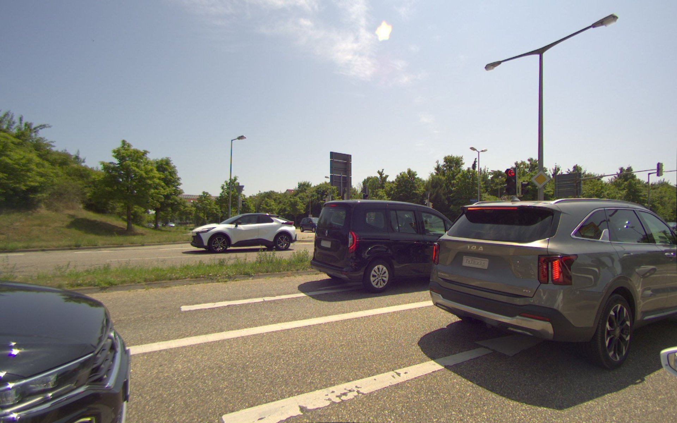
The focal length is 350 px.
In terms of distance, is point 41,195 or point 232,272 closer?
point 232,272

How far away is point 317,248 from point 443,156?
214 ft

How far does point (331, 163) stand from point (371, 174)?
4228 centimetres

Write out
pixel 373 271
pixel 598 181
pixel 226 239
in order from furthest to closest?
pixel 598 181
pixel 226 239
pixel 373 271

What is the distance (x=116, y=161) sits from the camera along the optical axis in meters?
27.5

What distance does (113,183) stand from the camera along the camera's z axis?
29.0 m

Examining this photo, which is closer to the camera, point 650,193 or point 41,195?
point 41,195

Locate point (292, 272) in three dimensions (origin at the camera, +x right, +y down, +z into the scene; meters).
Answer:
(-1.20, 1.39, 8.58)

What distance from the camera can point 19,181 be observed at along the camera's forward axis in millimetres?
20589

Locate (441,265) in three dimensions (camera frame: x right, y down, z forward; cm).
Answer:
(121, 60, 419)

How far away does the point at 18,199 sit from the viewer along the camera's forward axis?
79.5ft

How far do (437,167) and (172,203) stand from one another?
1896 inches

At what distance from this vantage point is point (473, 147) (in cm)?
3105

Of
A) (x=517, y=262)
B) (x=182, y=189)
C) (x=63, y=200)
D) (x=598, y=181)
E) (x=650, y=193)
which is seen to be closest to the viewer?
(x=517, y=262)

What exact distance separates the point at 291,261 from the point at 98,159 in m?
24.2

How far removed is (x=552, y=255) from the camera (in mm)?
3211

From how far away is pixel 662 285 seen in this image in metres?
4.29

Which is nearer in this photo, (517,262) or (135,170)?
(517,262)

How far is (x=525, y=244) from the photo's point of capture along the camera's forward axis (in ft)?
11.0

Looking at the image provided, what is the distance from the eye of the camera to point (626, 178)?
6095cm

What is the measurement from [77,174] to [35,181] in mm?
7076

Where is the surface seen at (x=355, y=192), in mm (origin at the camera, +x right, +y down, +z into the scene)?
(3144, -4377, 74362)

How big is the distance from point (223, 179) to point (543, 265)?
42.1m
